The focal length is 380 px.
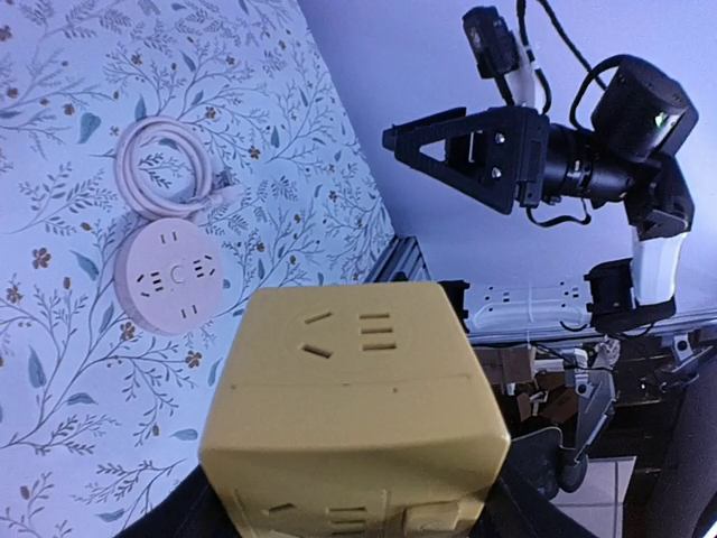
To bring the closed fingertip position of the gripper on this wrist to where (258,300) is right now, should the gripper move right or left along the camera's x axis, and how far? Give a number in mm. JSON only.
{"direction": "left", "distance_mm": 27}

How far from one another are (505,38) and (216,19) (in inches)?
14.46

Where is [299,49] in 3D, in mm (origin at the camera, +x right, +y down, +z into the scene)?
(-89, -343, 546)

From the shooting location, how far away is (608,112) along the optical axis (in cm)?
21.4

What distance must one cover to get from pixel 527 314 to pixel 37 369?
0.571 meters

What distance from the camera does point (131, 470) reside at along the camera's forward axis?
255mm

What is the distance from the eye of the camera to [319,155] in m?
0.558

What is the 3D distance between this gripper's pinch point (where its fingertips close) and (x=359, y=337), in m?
0.036

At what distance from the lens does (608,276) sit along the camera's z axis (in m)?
0.458

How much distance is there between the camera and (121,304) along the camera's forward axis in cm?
28.0

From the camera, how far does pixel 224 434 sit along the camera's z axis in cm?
6.1

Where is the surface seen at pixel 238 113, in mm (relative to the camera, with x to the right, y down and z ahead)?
(-141, -180, 423)

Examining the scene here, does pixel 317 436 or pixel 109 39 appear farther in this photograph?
pixel 109 39

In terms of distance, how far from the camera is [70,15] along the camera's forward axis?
9.29 inches

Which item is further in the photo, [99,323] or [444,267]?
[444,267]

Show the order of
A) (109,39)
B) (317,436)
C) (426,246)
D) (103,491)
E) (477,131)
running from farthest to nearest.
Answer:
(426,246) > (109,39) > (103,491) > (477,131) > (317,436)

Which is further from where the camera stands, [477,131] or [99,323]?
[99,323]

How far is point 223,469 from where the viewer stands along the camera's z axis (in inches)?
2.40

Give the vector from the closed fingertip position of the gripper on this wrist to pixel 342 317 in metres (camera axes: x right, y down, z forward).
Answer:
(-0.004, -0.039, 0.001)

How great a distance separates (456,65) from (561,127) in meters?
0.400

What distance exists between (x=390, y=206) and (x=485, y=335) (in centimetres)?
37.7

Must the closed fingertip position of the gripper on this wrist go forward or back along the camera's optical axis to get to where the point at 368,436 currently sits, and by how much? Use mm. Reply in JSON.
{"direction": "back", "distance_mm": 31}

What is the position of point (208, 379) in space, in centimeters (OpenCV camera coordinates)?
(-14.4, 11.4, 34.6)

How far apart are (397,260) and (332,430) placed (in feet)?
2.195

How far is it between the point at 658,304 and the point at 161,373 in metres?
0.581

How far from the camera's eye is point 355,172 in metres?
0.644

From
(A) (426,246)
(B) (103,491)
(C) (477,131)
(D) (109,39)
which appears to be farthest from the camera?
(A) (426,246)
